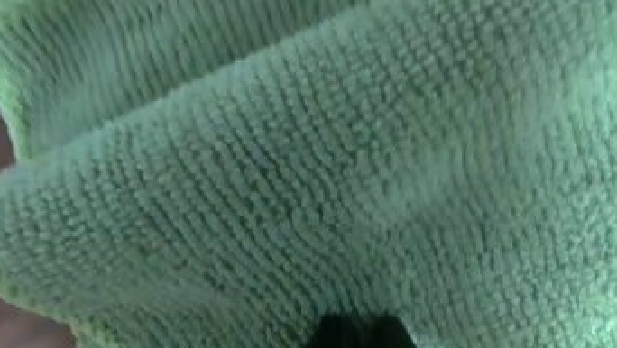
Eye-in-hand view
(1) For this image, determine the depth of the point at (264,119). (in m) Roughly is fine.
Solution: 0.08 m
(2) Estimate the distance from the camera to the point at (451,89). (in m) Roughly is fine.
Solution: 0.08 m
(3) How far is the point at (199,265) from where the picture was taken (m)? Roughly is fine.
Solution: 0.09 m
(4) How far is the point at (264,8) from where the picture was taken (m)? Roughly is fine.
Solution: 0.09 m
